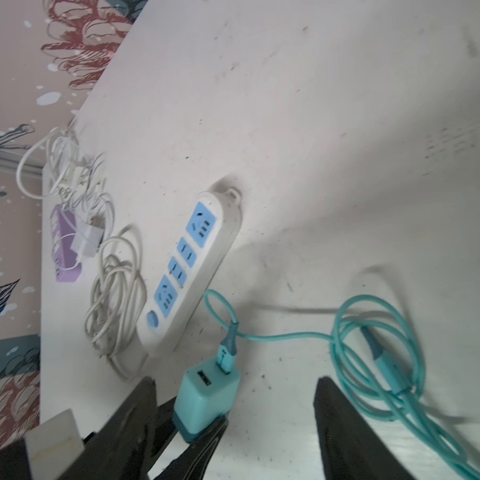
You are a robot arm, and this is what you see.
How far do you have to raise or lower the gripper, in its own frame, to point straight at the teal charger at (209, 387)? 8.2 cm down
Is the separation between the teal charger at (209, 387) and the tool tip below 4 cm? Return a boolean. false
